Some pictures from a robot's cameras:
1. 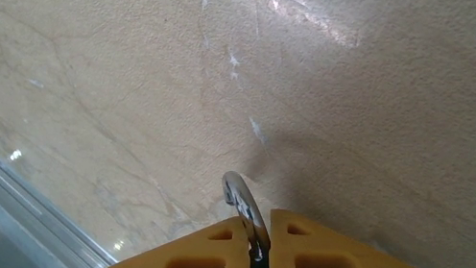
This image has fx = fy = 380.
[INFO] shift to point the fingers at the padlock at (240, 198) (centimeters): left 0.6 and up 1.3
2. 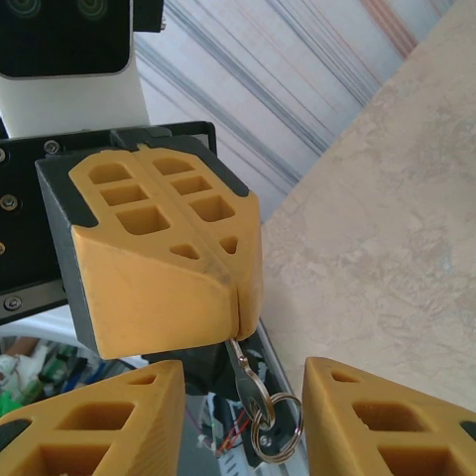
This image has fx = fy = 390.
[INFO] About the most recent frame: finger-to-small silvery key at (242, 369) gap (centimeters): 1.1
